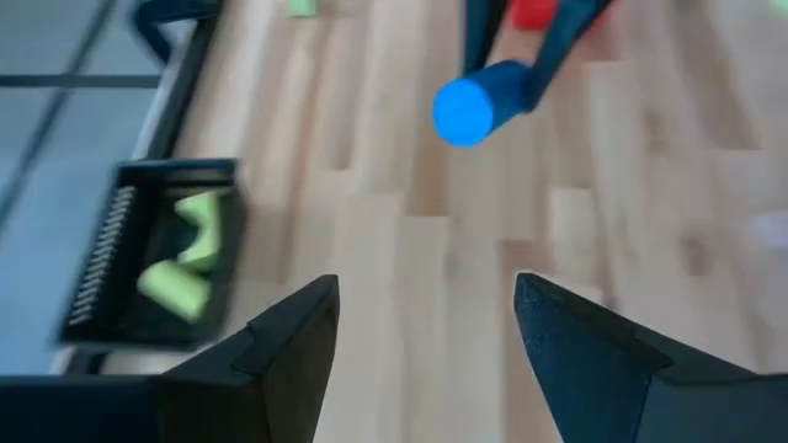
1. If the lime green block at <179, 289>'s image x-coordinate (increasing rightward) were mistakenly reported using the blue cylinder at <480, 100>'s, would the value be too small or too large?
Too large.
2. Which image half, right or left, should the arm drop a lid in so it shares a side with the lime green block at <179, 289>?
Left.
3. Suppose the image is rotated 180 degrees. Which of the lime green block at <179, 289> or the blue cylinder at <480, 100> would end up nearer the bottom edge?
The blue cylinder.
